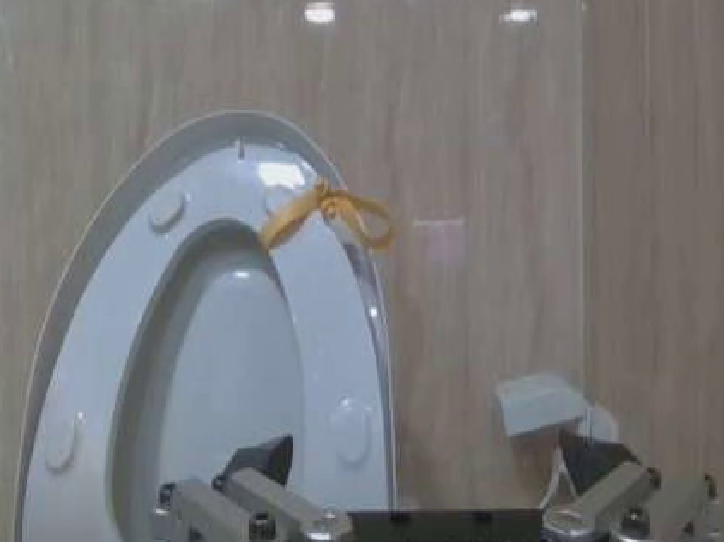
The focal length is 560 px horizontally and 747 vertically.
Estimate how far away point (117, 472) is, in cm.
58.0
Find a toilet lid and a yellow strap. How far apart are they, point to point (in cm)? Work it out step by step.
Toilet lid: pixel (194, 345), depth ≈ 64.1 cm
Yellow strap: pixel (343, 204), depth ≈ 61.1 cm
Gap in the image plane ≈ 21.4 cm
Depth gap = 64.1 − 61.1 = 3.0 cm
Total distance = √(gap in the image plane² + depth gap²) = √(21.4² + 3.0²) = 21.6 cm
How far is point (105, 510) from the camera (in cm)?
55.2
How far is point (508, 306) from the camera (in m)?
0.909
